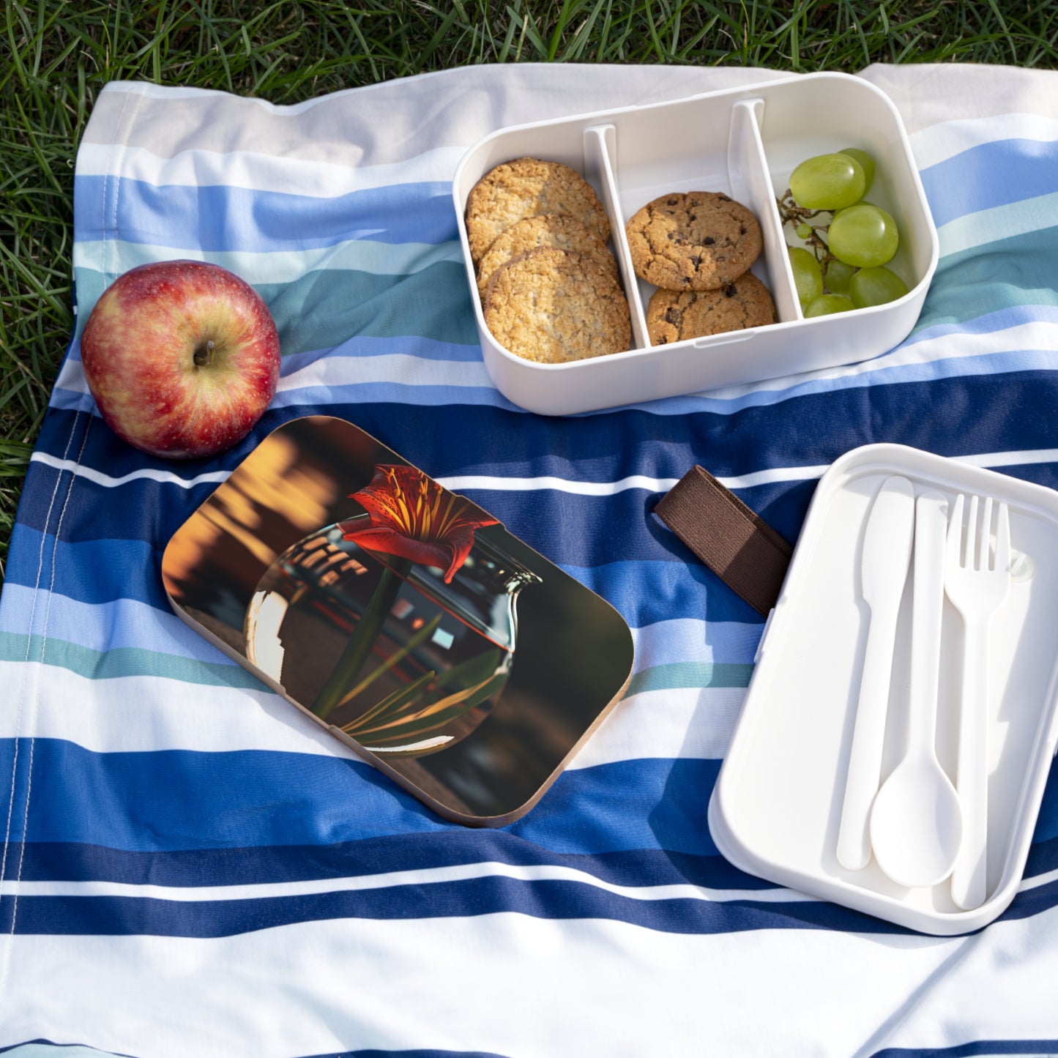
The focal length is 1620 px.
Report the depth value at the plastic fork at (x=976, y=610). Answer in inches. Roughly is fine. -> 24 in.
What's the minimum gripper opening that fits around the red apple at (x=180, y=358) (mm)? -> 76 mm.
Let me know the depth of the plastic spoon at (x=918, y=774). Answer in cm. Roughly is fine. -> 58 cm.
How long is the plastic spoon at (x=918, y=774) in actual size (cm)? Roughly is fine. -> 14 cm.
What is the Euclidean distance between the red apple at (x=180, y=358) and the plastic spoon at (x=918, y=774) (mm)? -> 318 mm.
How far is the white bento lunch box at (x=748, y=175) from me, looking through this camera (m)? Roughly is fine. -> 0.66 m.
